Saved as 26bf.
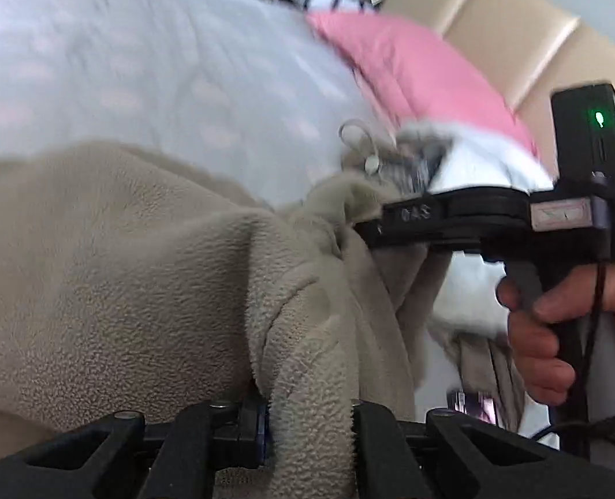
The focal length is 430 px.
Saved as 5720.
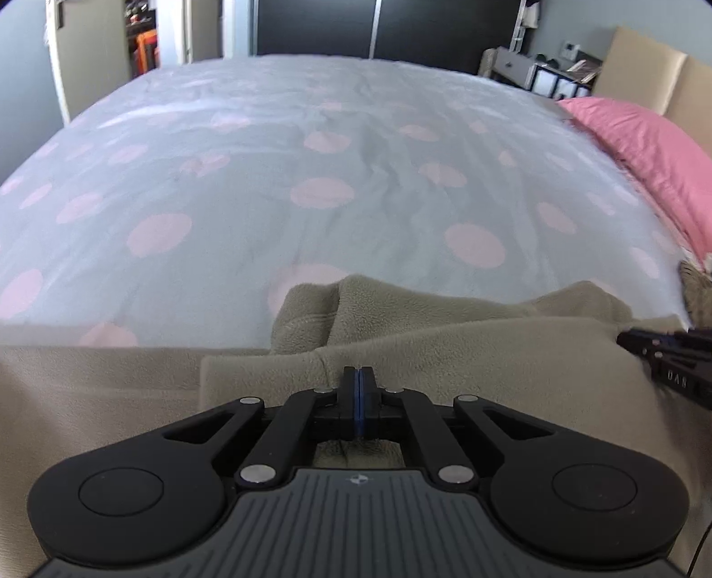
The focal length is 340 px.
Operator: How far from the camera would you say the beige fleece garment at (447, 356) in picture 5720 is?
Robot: Approx. 17.9cm.
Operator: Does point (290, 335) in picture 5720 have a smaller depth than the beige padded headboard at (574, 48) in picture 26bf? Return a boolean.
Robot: True
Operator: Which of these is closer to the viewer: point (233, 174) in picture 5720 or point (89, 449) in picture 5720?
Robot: Point (89, 449) in picture 5720.
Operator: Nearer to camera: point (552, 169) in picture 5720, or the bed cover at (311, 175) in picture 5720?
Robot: The bed cover at (311, 175) in picture 5720.
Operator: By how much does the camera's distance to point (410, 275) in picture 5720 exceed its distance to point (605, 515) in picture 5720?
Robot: Approx. 26.6cm.
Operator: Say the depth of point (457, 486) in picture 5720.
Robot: Approx. 5.4cm.
